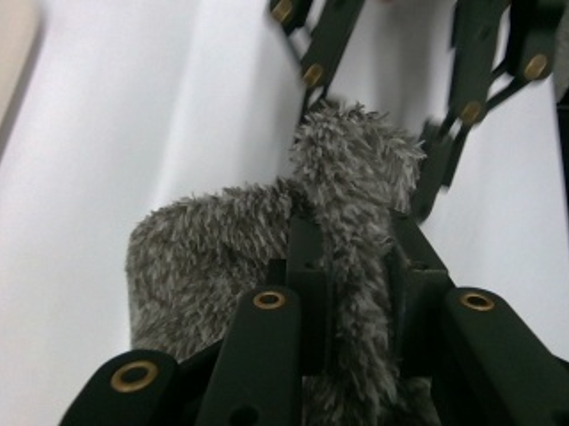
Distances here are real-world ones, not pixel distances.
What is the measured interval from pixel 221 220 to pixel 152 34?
0.176 meters

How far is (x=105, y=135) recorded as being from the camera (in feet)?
0.698

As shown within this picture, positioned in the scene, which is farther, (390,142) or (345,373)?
(390,142)

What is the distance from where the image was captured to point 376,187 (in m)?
0.090

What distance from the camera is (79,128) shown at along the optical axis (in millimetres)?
216

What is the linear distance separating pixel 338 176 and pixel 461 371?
0.048 m

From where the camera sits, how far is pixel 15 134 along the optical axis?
0.719 feet

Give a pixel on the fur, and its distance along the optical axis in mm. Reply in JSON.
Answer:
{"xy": [356, 178], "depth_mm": 90}

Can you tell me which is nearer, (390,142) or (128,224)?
(390,142)

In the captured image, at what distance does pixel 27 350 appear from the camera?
0.613 ft

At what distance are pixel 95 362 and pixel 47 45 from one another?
18.0cm

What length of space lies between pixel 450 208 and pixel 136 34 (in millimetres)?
199

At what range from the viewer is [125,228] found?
0.648 feet

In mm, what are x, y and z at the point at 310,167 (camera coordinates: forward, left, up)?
(95, -7, 11)

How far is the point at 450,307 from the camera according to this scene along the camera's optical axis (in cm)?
6.6

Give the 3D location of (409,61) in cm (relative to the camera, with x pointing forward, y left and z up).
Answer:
(20.4, -6.8, 8.2)

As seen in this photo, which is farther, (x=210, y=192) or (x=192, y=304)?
(x=210, y=192)

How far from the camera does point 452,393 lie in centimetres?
6.4
